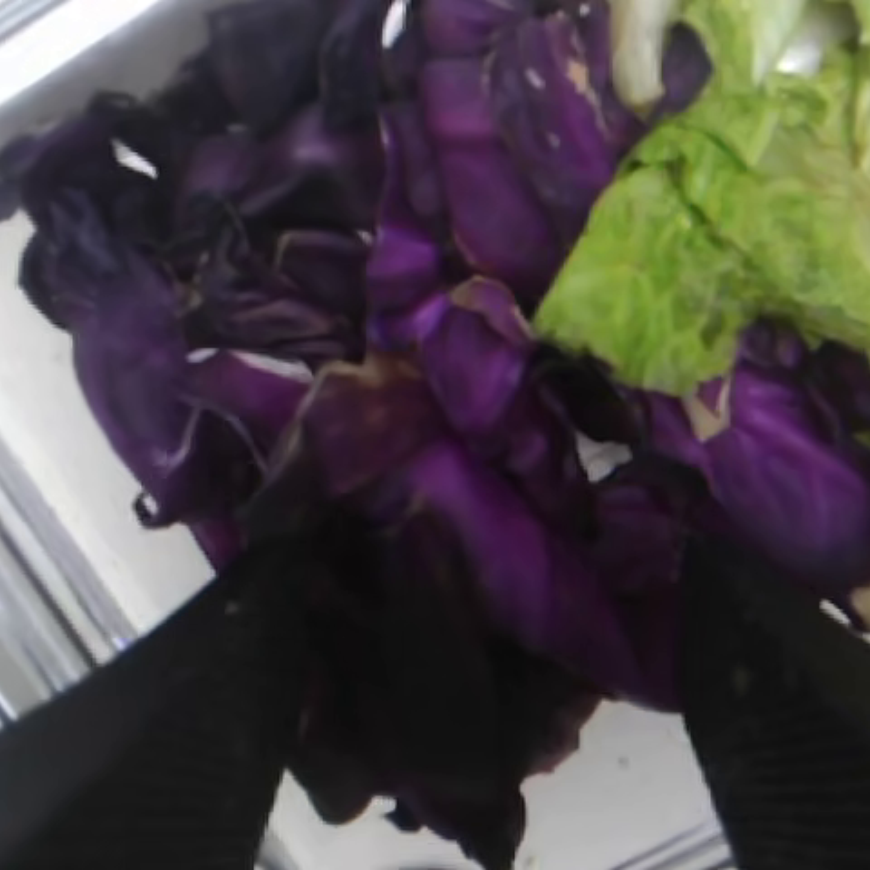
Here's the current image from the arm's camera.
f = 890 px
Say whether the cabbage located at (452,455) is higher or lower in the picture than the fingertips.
Higher.
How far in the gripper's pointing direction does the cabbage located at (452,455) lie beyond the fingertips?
1.0 cm.
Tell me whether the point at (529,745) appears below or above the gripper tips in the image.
Below.
